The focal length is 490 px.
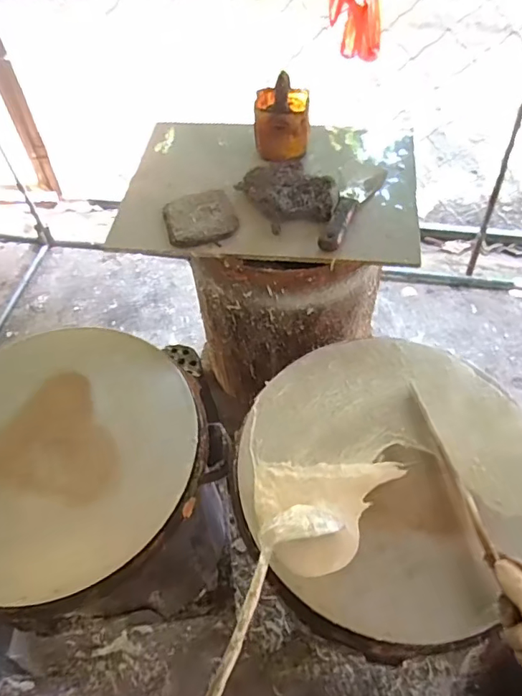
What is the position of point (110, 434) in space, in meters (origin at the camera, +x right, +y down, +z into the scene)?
(-0.208, 0.119, 0.683)

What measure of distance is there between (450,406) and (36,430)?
21.77 inches

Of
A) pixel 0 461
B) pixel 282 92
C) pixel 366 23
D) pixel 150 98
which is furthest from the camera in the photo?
pixel 150 98

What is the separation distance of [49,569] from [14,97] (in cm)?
220.2

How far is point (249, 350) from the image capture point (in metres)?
0.947

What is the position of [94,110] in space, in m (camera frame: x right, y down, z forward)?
(-0.752, -1.072, 2.231)

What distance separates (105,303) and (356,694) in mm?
1483

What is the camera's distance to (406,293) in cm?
186.3

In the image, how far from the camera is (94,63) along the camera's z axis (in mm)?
2109

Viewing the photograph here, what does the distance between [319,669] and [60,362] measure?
99.3 cm

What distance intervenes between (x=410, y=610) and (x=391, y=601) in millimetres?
22

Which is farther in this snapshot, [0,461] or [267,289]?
[267,289]

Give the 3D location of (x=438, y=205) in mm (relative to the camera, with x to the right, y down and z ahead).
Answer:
(815, -654, 2273)

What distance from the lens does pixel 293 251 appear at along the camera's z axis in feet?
2.460

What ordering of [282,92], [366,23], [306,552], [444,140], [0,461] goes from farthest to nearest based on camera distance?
[444,140] > [366,23] > [282,92] > [0,461] > [306,552]

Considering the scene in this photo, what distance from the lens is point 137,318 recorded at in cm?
183.7

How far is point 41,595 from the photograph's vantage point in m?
0.578

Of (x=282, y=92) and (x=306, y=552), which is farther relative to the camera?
(x=282, y=92)

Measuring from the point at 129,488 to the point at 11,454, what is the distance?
16.4 cm

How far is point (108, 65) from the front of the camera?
210.7cm

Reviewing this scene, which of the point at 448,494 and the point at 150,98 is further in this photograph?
the point at 150,98

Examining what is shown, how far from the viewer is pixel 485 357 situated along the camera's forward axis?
170.4cm

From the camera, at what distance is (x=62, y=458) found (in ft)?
2.165
